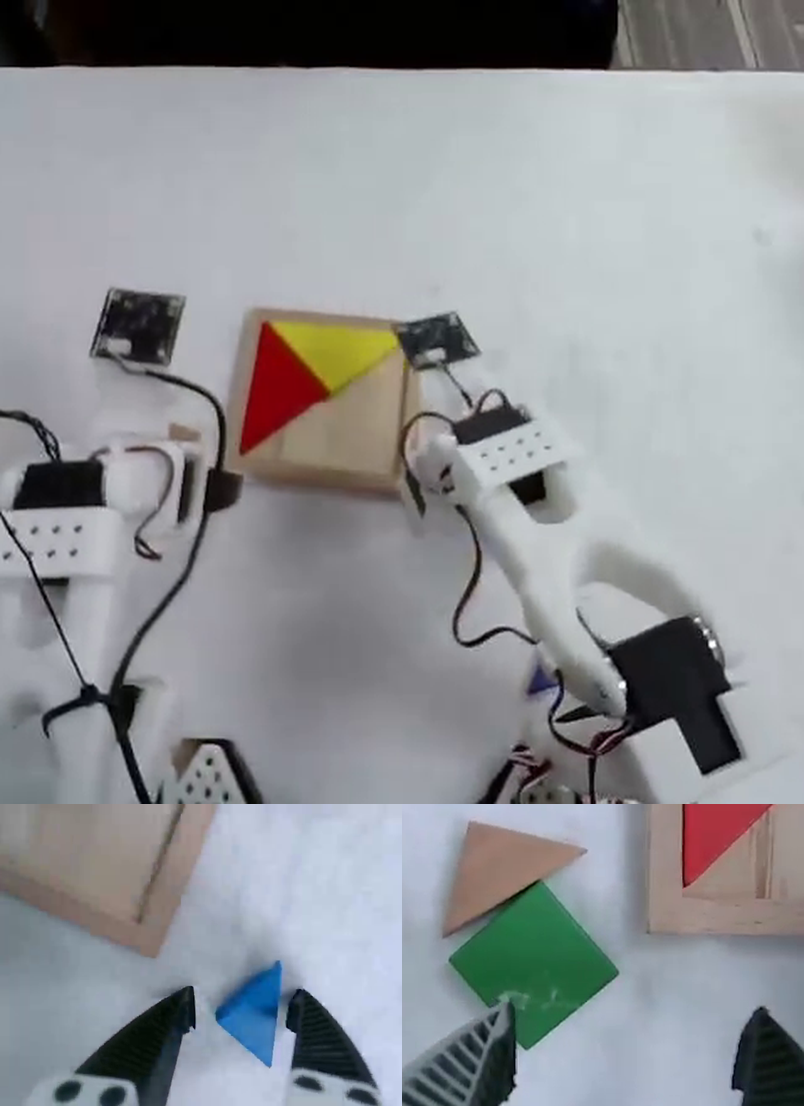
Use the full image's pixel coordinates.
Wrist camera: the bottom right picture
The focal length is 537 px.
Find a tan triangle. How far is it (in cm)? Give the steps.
Location: (502, 866)
Edges: (472, 821), (514, 894)
Apparent size = sqrt((514 - 472)**2 + (894 - 821)**2) = 84 px
Real size ~ 2.3 cm
Depth = focal length * real size / apparent size = 537 * 2.3 / 84 = 14.7 cm
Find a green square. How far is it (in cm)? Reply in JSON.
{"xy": [537, 959], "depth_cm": 14.9}
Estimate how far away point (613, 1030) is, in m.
0.157
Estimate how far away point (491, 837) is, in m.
0.148
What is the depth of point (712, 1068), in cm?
15.5
